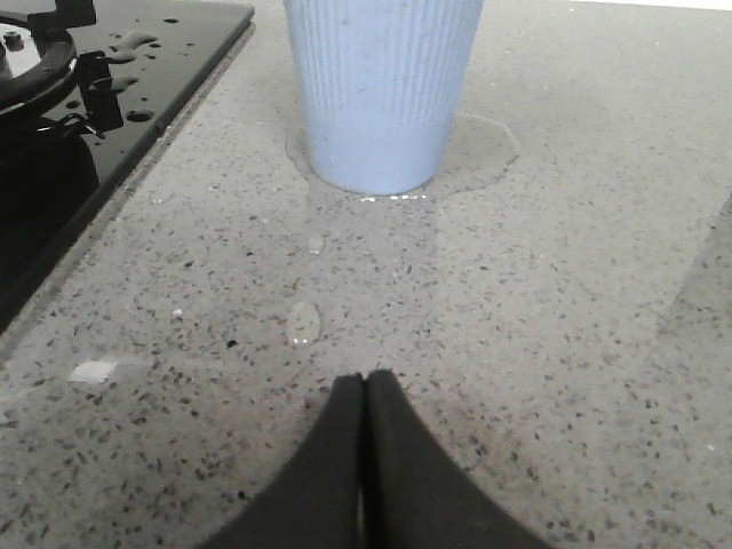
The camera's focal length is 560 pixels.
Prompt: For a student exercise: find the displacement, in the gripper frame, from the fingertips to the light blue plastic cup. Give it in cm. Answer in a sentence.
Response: I can touch the light blue plastic cup with my fingertips by moving 0.4 cm to the right, 6.7 cm up and 9.3 cm forward.

